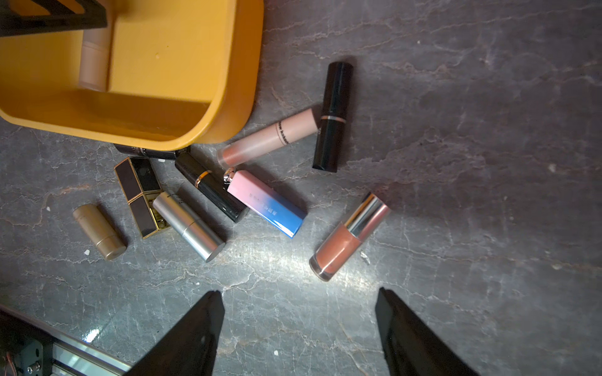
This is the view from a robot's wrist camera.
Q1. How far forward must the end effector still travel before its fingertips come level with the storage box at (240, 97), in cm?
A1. 10.7

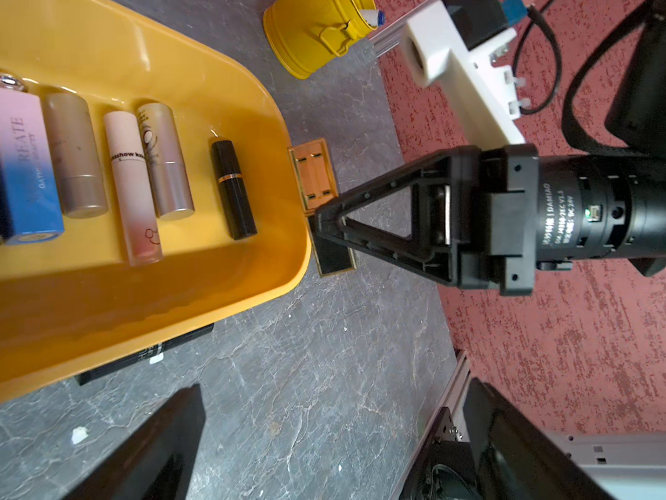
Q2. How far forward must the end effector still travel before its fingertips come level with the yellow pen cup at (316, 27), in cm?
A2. 36.2

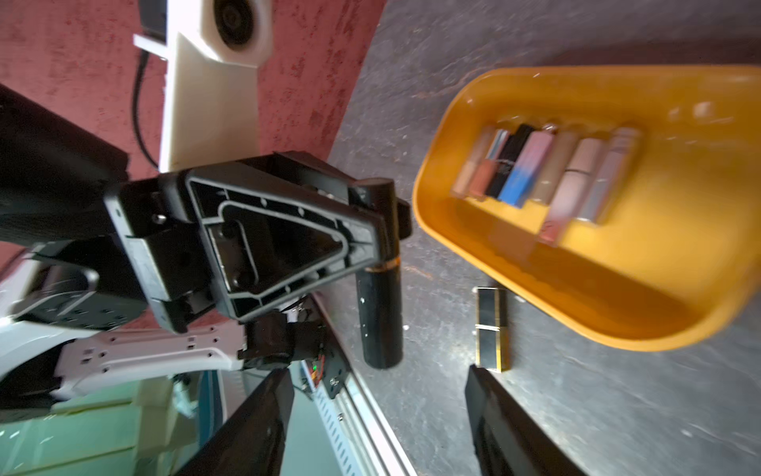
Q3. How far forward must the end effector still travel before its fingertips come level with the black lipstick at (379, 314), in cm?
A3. 2.5

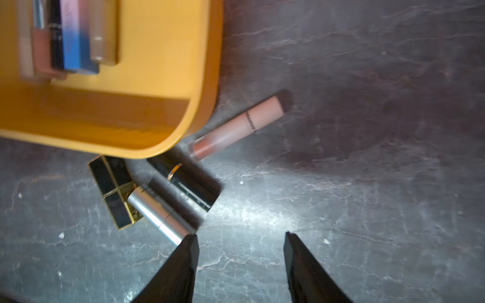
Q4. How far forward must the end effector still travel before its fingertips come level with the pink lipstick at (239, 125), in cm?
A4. 7.9

